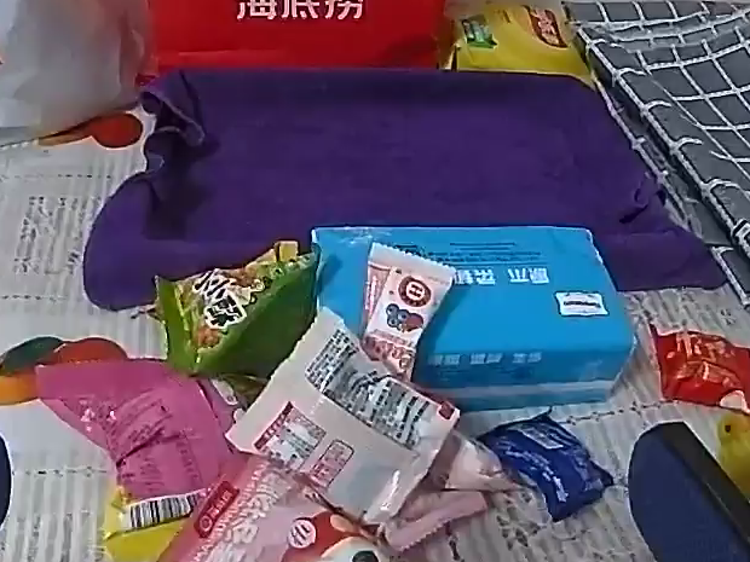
The pink packet at (168, 436) remains still. In the picture, must the green packet at (243, 317) travel down or up to get to it?
1. up
2. down
2. down
In the photo, is the pink packet at (168, 436) further right or further left than the white packet at (336, 421)?
1. left
2. right
1. left
Down or up: in the picture, where is the green packet at (243, 317) compared with the white packet at (336, 421)?
1. up
2. down
1. up
Is the white packet at (336, 421) narrow enough for a parallel gripper with a 7 inches stroke?
1. Yes
2. No
1. Yes
